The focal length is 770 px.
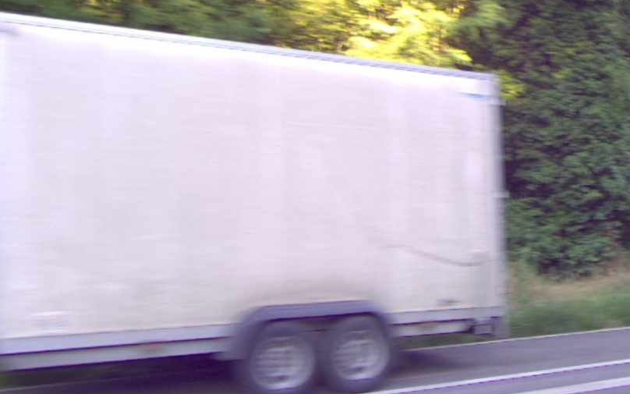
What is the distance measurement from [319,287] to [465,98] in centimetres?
234

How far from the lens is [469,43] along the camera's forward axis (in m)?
19.5

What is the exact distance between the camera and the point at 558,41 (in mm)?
16728

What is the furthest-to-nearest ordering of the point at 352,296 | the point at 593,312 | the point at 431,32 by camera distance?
the point at 431,32, the point at 593,312, the point at 352,296

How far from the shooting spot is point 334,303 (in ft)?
21.3

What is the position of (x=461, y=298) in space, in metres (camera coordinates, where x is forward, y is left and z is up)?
(7.23, -1.42, -0.93)

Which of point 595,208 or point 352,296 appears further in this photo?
point 595,208

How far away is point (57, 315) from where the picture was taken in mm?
5661

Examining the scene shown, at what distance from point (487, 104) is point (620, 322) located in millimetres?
4427

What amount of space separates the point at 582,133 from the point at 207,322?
12.6 m

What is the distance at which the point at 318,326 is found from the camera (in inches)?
256

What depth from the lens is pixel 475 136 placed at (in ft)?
24.3

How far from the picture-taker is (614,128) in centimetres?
1647

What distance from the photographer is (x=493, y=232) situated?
7.56m

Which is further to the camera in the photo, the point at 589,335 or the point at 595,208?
the point at 595,208

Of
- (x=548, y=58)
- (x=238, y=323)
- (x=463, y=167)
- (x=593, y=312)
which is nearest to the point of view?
(x=238, y=323)

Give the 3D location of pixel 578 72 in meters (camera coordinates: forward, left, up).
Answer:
(16.75, -5.93, 2.67)

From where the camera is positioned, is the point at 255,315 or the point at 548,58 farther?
the point at 548,58

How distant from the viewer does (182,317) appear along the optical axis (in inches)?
238

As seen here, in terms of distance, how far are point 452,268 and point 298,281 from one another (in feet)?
5.28

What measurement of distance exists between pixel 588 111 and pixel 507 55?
2506 mm

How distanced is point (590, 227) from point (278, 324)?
12.9 m

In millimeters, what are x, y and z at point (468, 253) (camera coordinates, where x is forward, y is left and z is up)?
(7295, -1500, -527)
